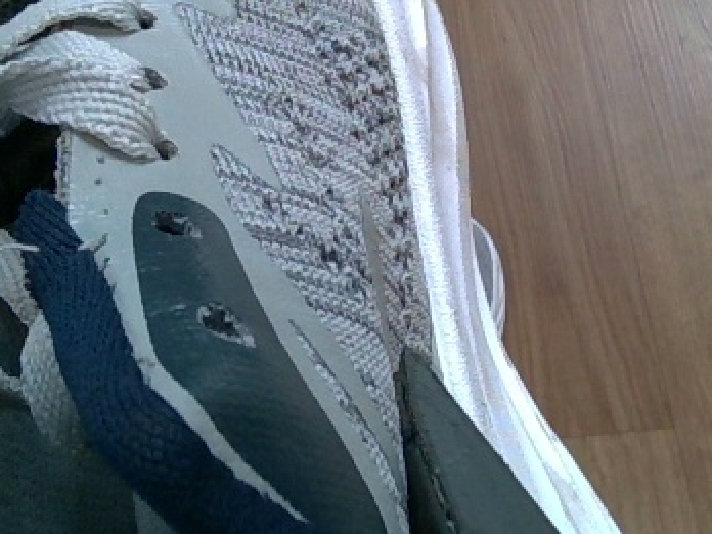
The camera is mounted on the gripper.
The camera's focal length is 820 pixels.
<question>Can you measure the surface at [209, 402] to the surface at [248, 166]? Roughly is fine.</question>
<answer>The segment joining the surface at [209, 402] and the surface at [248, 166] has a length of 3 centimeters.</answer>
<question>Can you measure the surface at [25, 89] to the surface at [29, 348]? Roughly is fine.</question>
<answer>The segment joining the surface at [25, 89] and the surface at [29, 348] has a length of 3 centimeters.</answer>
<question>Can you measure the surface at [316, 154] to the surface at [146, 134]? Roughly is fine.</question>
<answer>The segment joining the surface at [316, 154] and the surface at [146, 134] has a length of 3 centimeters.</answer>
<question>Compute the depth of the surface at [29, 348] in camera coordinates. Roughly is fine.</question>
<answer>The z-distance from the camera to the surface at [29, 348] is 8 centimeters.</answer>
<question>Is the surface at [209, 402] more than 3.1 centimeters from where the picture was taken? (Y/N)</question>
<answer>Y</answer>
<question>The surface at [316, 154] — depth? Roughly is fine.</question>
<answer>Looking through the camera, the surface at [316, 154] is about 10 centimeters away.</answer>
<question>Determine whether the surface at [48, 201] is located at a distance greater than 6 centimeters from the camera. (Y/N)</question>
<answer>Y</answer>
